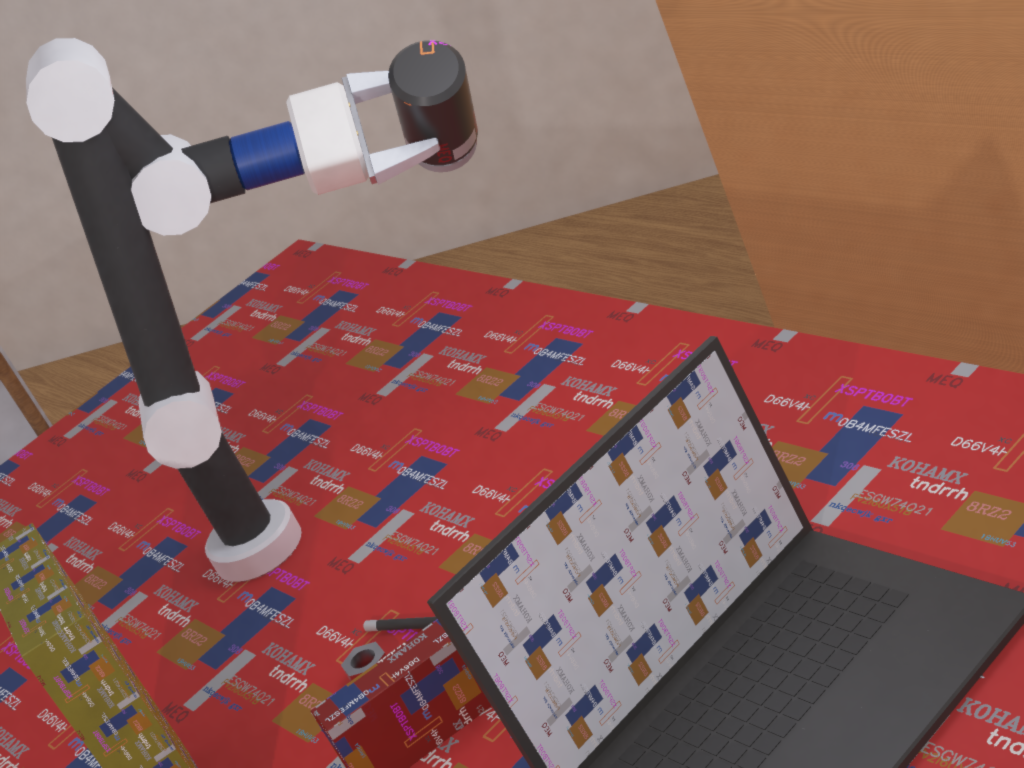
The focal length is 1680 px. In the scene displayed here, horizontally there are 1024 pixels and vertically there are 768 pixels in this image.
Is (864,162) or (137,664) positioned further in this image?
(864,162)

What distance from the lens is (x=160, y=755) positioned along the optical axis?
1.333 m

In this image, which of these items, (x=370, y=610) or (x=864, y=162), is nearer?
(x=370, y=610)

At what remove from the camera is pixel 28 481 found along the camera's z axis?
84.93 inches

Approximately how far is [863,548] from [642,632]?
0.211 m

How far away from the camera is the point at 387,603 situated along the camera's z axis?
5.366 ft

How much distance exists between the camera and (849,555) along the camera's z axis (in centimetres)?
141.6

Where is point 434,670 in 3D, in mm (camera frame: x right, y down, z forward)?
(-65, 241, 1411)

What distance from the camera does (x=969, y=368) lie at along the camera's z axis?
1.585m

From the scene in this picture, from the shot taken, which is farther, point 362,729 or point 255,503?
point 255,503

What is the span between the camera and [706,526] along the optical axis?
1.388 meters

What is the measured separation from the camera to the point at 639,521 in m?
1.344

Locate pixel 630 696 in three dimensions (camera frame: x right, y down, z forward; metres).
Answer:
(0.095, 0.252, 1.350)

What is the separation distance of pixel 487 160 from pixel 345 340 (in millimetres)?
2283

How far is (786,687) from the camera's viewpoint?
1.316 meters

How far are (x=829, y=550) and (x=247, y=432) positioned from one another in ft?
2.793

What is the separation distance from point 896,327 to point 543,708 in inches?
66.95
